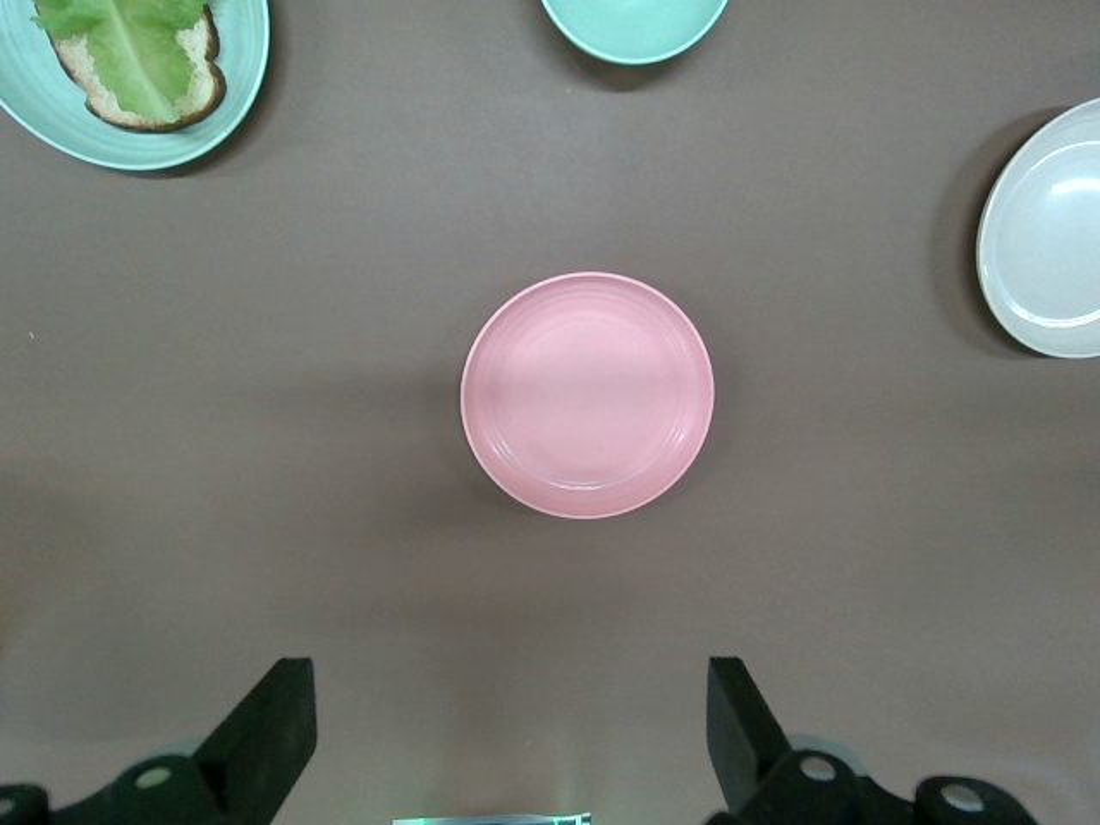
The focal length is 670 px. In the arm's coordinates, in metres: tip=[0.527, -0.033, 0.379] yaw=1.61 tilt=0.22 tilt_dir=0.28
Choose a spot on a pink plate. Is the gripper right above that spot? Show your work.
Pink plate: pixel (586, 378)
Where the gripper would land: (516, 358)
Offset right in the picture: about 0.055 m
Offset up in the picture: about -0.019 m
Picture right, in the arm's axes = (cos(yaw), sin(yaw)) = (cos(1.61), sin(1.61)) = (-0.039, 0.999)
Picture up, in the arm's axes = (-sin(yaw), cos(yaw)) = (-0.999, -0.039)
Move = offset right * picture right + offset up * picture up = 0.055 * (-0.039, 0.999) + (-0.019) * (-0.999, -0.039) = (0.017, 0.056) m
Target = tip + move = (0.527, -0.033) + (0.017, 0.056) = (0.544, 0.023) m
Distance to move = sqrt(0.017^2 + 0.056^2) = 0.059 m
Lined up (within 0.02 m)? 0.059 >= 0.02, so no
